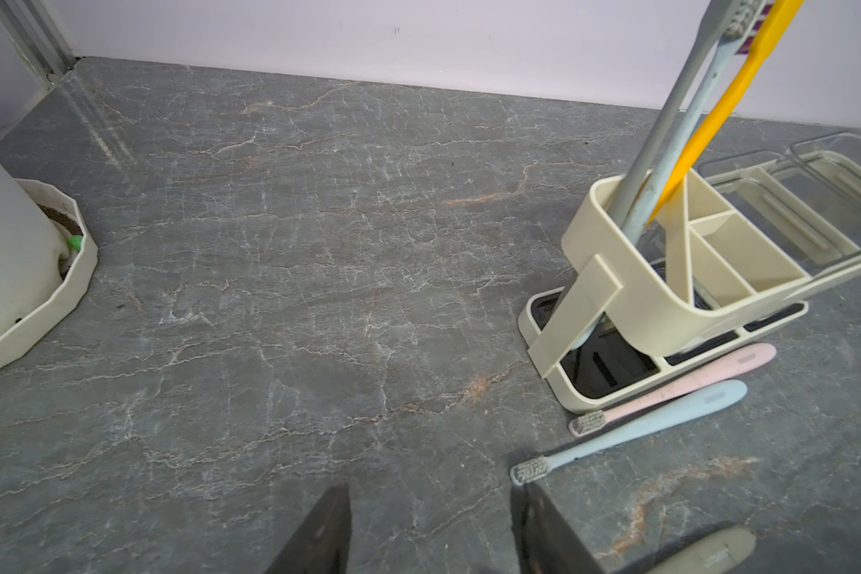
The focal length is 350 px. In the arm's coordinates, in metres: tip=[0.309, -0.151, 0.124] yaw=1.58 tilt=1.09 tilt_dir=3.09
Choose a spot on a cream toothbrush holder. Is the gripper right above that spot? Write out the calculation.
Cream toothbrush holder: pixel (640, 302)
Spot straight below the gripper: (400, 539)
Offset right in the picture ≈ 0.097 m
Offset up in the picture ≈ 0.077 m
Picture right, in the arm's axes = (cos(yaw), sin(yaw)) = (cos(1.58), sin(1.58)) = (-0.009, 1.000)
Picture up, in the arm's axes = (-sin(yaw), cos(yaw)) = (-1.000, -0.009)
Move = offset right × picture right + offset up × picture up = 0.097 × (-0.009, 1.000) + 0.077 × (-1.000, -0.009) = (-0.078, 0.096) m
Goal = tip + move = (0.309, -0.151) + (-0.078, 0.096) = (0.231, -0.055) m
Length of the move = √((-0.078)² + 0.096²) = 0.124 m
Lined up (within 0.02 m)? 0.124 ≥ 0.02, so no
